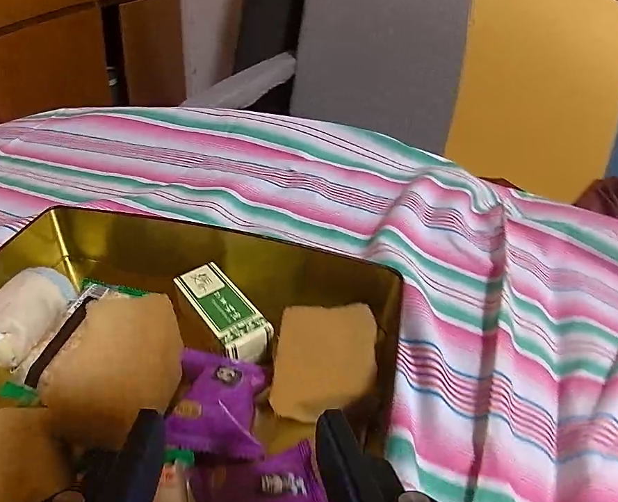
Measure how far the purple packets at pixel (222, 398) and the gold tin at pixel (222, 238) are from each other.
(A) 0.118m
(B) 0.297m
(C) 0.187m
A
Tell me how far into the scene the purple packets at pixel (222, 398) sits, measured from the camera.
(A) 0.197m
(B) 0.312m
A
I'm trying to figure out how much farther back the gold tin at pixel (222, 238) is than the surface at (3, 359). Any idea?
(A) 0.045m
(B) 0.079m
B
How far back from the lens is the tan block at pixel (326, 359)?
(A) 0.218m
(B) 0.421m
A
what depth is the surface at (62, 222) at
(A) 0.213m
(B) 0.604m
(C) 0.426m
(D) 0.301m
D
Where along the depth axis is the surface at (363, 273), counting from the camera?
(A) 0.265m
(B) 0.157m
(C) 0.093m
(D) 0.055m
A
Straight-line distance, the tan block at pixel (326, 359) to the surface at (62, 222)?
(A) 0.126m
(B) 0.236m
B
